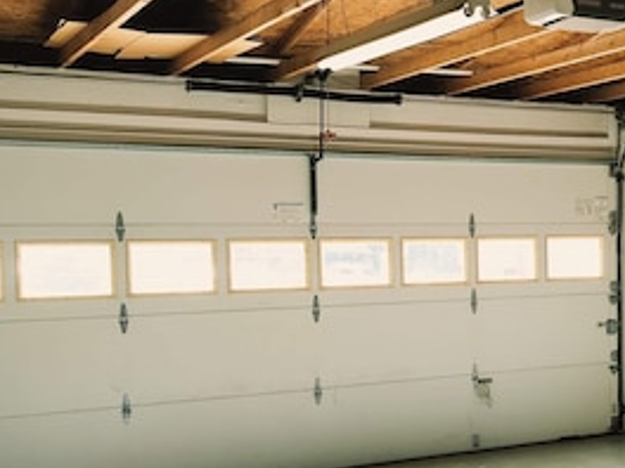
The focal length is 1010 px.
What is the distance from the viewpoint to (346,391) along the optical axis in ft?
22.0

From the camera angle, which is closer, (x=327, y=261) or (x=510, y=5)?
(x=510, y=5)

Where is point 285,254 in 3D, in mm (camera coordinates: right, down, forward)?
(-161, 134, 6623)

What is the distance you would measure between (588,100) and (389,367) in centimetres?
254

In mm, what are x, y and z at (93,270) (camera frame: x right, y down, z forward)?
(-1251, 224, 6218)

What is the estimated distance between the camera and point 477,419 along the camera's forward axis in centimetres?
703

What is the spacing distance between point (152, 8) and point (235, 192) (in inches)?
54.9

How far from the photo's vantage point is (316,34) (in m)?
6.07

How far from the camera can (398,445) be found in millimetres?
6816

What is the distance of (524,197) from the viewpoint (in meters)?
7.26

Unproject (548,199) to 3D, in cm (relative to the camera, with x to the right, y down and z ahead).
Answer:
(173, -26, 733)

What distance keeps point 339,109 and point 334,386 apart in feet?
5.96

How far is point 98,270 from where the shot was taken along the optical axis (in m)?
6.23

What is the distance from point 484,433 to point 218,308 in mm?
2102

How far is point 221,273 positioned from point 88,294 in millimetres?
782

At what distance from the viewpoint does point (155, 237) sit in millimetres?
6332

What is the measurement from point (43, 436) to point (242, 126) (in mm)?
2188

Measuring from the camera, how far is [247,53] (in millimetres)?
6475

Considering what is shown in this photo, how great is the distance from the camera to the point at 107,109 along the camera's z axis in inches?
247

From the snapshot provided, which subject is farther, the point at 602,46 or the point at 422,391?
the point at 422,391

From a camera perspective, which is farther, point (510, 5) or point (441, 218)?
point (441, 218)
